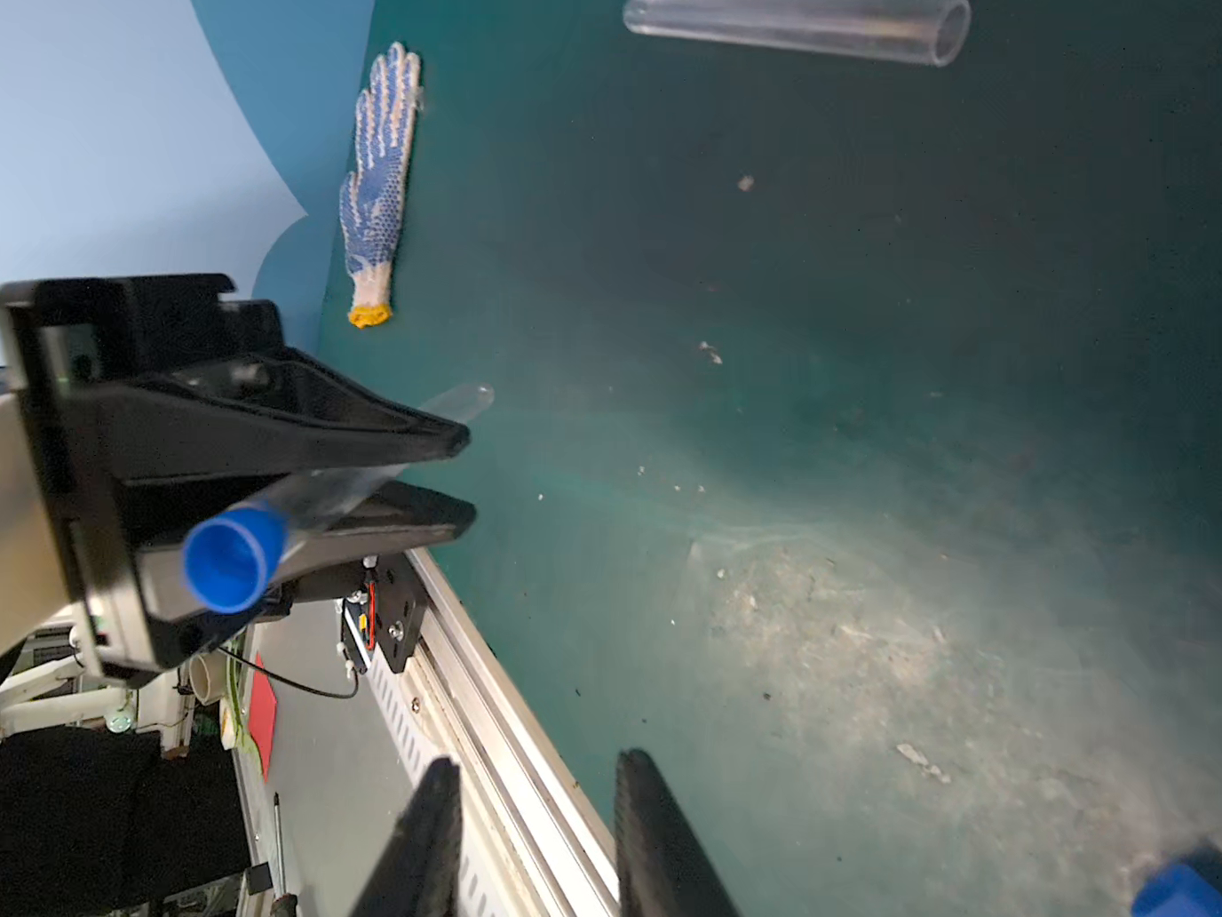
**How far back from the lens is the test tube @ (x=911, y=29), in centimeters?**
18.5 cm

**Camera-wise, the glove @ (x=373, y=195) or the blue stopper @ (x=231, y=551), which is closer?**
the blue stopper

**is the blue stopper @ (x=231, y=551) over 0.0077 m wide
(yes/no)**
yes

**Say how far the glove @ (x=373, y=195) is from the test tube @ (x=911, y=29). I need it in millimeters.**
436 mm

